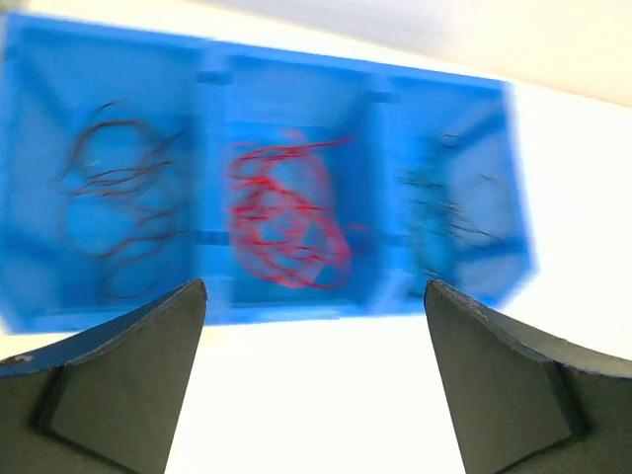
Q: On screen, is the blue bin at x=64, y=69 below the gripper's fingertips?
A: no
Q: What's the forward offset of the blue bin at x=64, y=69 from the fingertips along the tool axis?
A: about 24.8 cm
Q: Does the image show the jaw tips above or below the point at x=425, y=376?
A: above
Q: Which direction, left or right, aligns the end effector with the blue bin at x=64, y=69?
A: left
